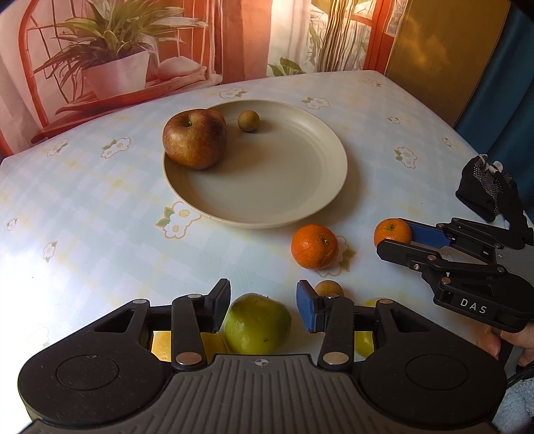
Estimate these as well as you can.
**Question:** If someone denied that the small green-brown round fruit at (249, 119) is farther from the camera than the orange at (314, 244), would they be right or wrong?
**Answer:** wrong

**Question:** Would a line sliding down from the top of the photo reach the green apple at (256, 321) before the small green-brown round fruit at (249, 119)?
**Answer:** no

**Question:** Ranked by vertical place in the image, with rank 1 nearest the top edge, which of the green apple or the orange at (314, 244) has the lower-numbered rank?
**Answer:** the orange

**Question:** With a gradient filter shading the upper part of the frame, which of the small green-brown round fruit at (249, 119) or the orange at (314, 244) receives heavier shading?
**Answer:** the small green-brown round fruit

